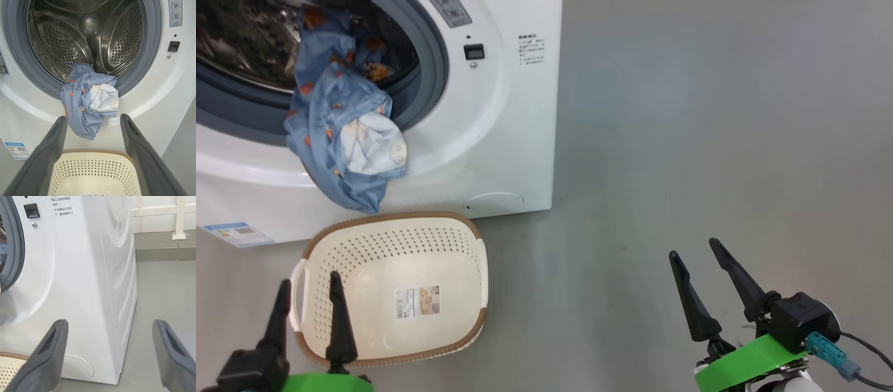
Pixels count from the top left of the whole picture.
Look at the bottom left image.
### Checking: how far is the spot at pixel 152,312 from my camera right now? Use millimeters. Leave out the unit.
752

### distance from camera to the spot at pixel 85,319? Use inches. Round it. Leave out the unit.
16

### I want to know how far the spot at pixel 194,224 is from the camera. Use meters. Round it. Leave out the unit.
1.11

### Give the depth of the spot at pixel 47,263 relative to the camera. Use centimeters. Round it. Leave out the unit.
37

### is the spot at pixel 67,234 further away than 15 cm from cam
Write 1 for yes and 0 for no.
1

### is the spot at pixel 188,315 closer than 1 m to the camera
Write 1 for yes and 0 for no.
1

